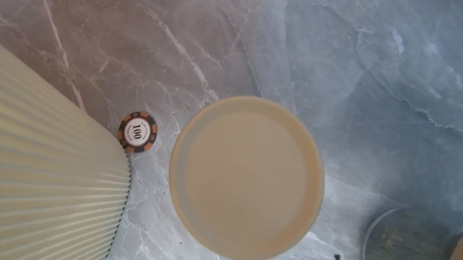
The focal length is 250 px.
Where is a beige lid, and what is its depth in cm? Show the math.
Pixel: (246, 167)
Opposite edges: (178, 215), (313, 142)
Span in pixels = sqrt((313 - 178)**2 + (215 - 142)**2) = 153 px
Real span ~ 7.9 cm
Depth = focal length * real span / span in pixels = 250 * 7.9 / 153 = 12.9 cm
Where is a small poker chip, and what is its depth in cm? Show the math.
Pixel: (138, 126)
Opposite edges: (137, 112), (137, 152)
Span in pixels = 152 - 112 = 40 px
Real span ~ 4.0 cm
Depth = focal length * real span / span in pixels = 250 * 4.0 / 40 = 25.0 cm
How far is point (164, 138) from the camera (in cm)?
26.0
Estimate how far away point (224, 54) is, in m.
0.272
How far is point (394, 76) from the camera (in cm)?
25.1
